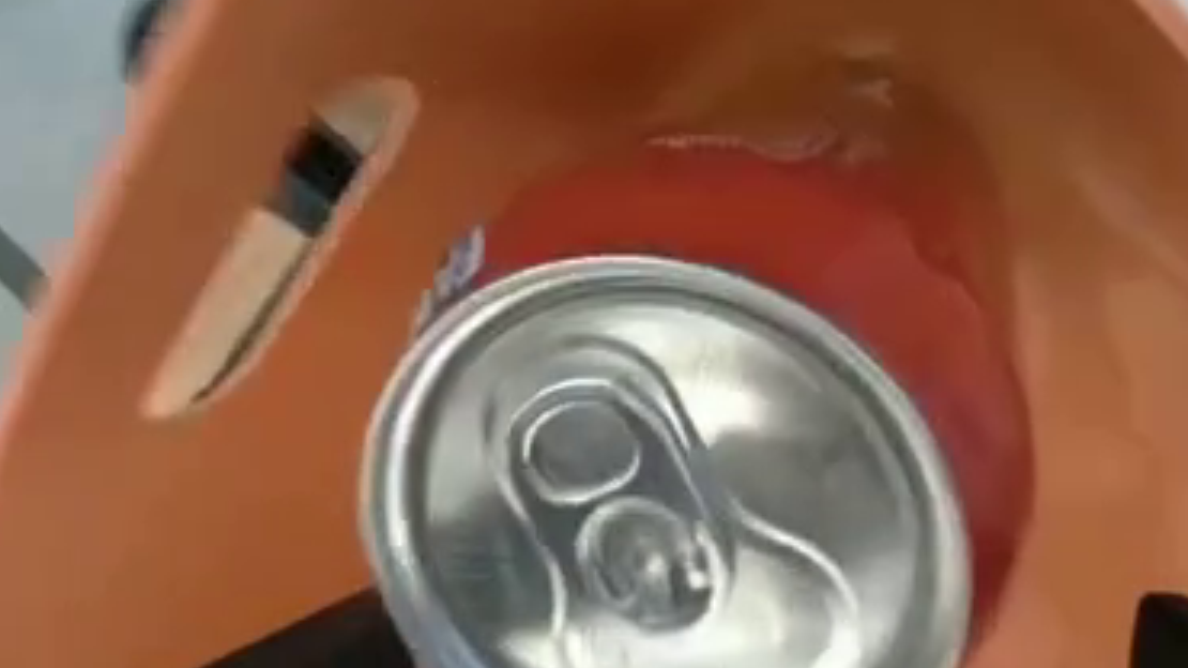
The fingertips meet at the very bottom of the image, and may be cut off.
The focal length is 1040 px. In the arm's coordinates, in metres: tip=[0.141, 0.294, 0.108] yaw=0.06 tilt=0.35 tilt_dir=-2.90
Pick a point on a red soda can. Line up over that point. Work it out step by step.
Red soda can: pixel (704, 505)
Where the gripper would land: (744, 647)
Offset right in the image ≈ -0.002 m
Offset up in the image ≈ 0.021 m
Image right, in the arm's axes = (cos(yaw), sin(yaw)) = (cos(0.06), sin(0.06)) = (0.998, 0.060)
Image up, in the arm's axes = (-sin(yaw), cos(yaw)) = (-0.060, 0.998)
Move = offset right · image right + offset up · image up = -0.002 · (0.998, 0.060) + 0.021 · (-0.060, 0.998) = (-0.003, 0.021) m
Goal = tip + move = (0.141, 0.294) + (-0.003, 0.021) = (0.138, 0.315) m
Length of the move = √((-0.003)² + 0.021²) = 0.021 m
Already lined up (within 0.02 m)? 0.021 ≥ 0.02, so no
